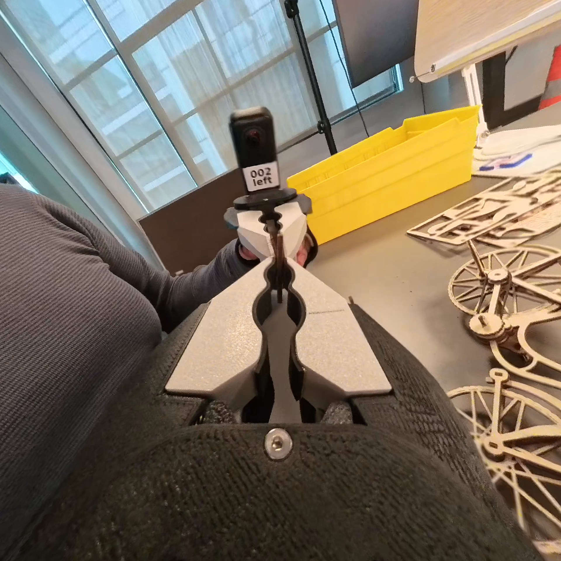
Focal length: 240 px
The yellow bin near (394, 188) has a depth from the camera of 14.7 in.
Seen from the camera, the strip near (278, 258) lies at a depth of 5.2 in.
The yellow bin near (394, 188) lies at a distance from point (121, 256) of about 17.1 in.
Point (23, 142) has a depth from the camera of 84.5 in.
